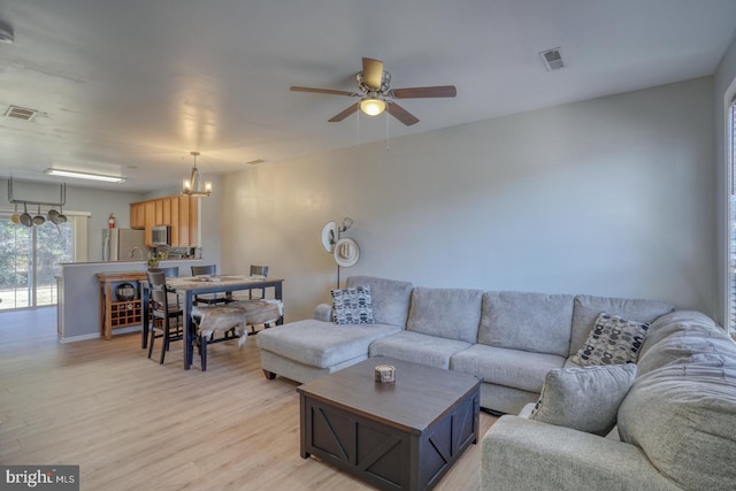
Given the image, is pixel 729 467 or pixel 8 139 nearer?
pixel 729 467

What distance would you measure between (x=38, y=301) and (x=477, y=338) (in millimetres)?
9057

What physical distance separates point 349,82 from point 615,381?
103 inches

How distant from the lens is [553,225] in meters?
3.51

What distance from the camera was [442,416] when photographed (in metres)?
2.07

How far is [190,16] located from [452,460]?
9.97 feet

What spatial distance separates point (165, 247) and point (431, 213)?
21.0 feet

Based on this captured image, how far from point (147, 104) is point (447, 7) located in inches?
109

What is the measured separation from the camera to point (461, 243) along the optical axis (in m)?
4.05

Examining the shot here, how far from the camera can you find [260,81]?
2.91 m

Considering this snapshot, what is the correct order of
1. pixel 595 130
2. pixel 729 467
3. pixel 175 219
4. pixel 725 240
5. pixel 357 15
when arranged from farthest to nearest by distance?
pixel 175 219
pixel 595 130
pixel 725 240
pixel 357 15
pixel 729 467

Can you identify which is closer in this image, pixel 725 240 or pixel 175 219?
pixel 725 240

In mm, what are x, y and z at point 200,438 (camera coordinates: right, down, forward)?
(-1199, 1385, 2629)

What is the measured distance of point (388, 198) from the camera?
465cm

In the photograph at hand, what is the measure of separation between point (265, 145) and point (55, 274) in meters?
6.52

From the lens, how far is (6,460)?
2.35m

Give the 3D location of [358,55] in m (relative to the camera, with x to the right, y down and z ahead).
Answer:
(-0.07, -1.29, 2.50)

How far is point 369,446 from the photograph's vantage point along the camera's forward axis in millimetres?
2117

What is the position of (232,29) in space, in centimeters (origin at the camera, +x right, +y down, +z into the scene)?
(-81, -129, 220)

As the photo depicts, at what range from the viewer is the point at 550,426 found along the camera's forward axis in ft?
4.96

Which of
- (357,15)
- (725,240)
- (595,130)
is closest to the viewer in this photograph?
(357,15)

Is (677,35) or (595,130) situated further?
(595,130)

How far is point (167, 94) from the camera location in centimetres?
313
